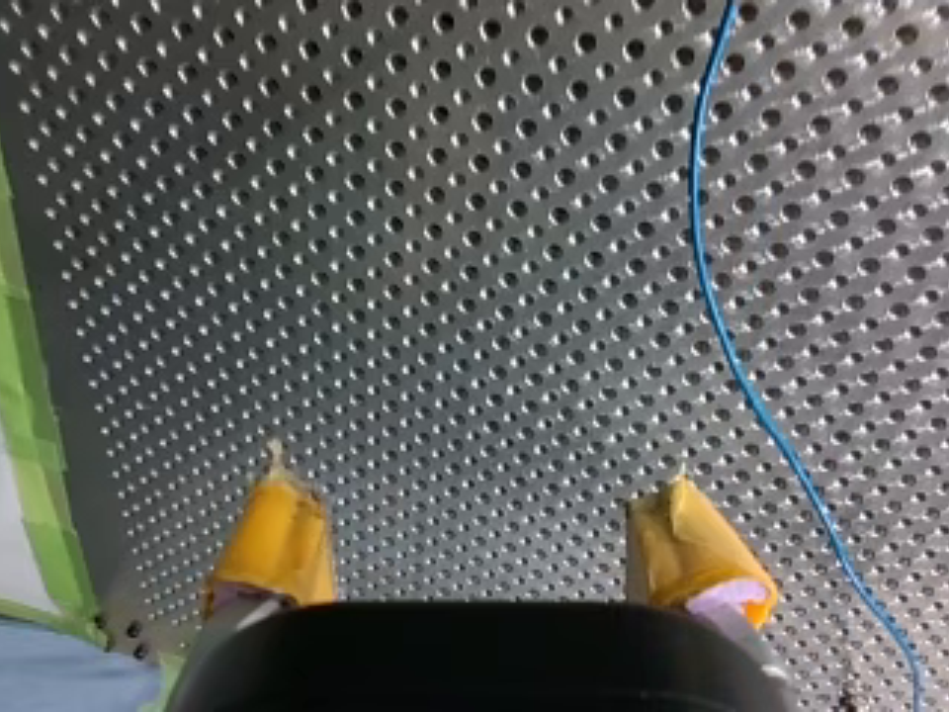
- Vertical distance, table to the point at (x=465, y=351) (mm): 0
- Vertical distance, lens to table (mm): 377
